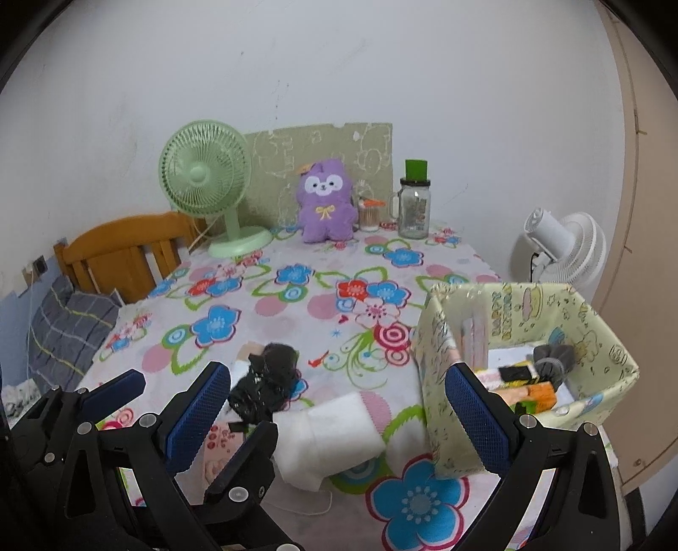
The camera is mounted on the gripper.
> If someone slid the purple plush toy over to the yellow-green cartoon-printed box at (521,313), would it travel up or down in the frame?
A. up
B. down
B
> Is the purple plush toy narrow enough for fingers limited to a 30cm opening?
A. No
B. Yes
B
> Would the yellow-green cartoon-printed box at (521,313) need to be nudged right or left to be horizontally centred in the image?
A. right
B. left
B
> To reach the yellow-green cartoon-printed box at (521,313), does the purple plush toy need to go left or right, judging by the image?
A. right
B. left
A
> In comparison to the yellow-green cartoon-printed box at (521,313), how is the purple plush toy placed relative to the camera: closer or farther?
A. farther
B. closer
A
